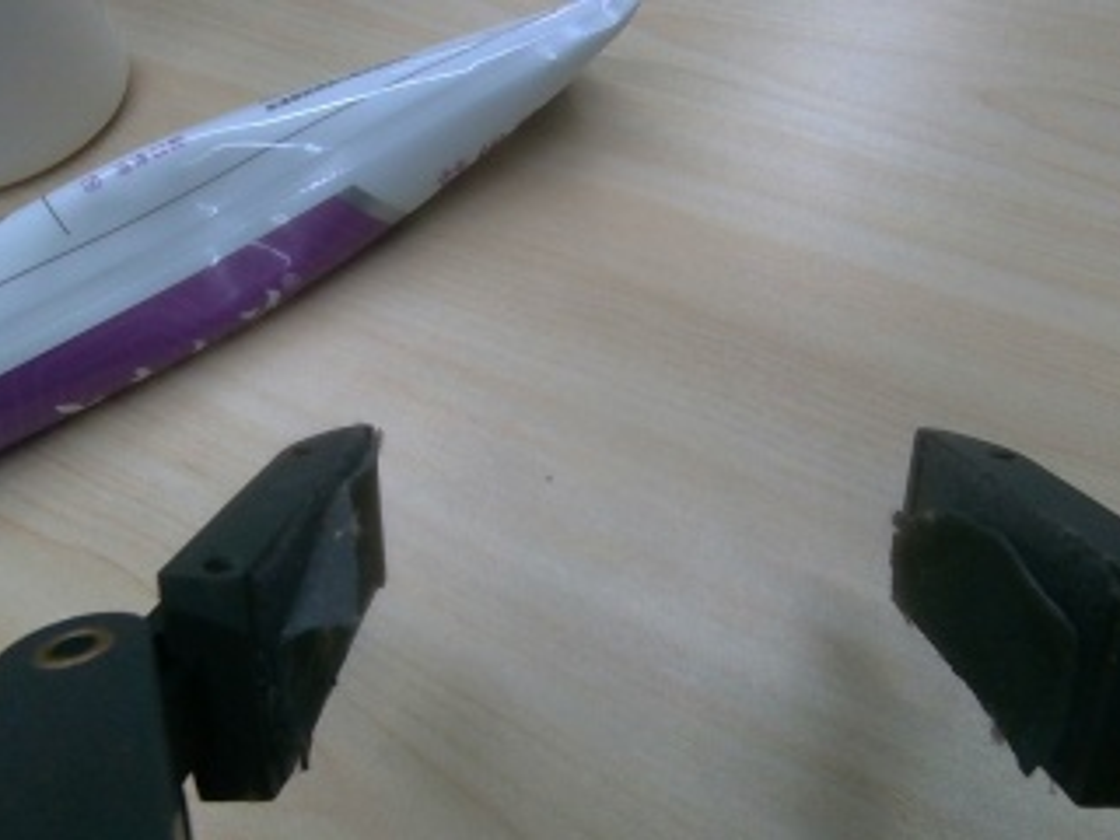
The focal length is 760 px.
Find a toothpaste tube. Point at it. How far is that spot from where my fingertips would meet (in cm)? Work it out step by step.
Where the fingertips would meet: pixel (629, 464), depth ≈ 11.2 cm
Toothpaste tube: pixel (155, 253), depth ≈ 13.9 cm
Forward = object depth − fingertip depth = 13.9 − 11.2 = 2.7 cm
Right of the fingertips ≈ -8.5 cm
Down from the fingertips ≈ -3.7 cm
Distance = √(forward² + right² + down²) = √(2.7² + (-8.5)² + (-3.7)²) = 9.7 cm
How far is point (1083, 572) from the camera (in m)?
0.06
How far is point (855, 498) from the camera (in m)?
0.13
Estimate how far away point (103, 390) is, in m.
0.14
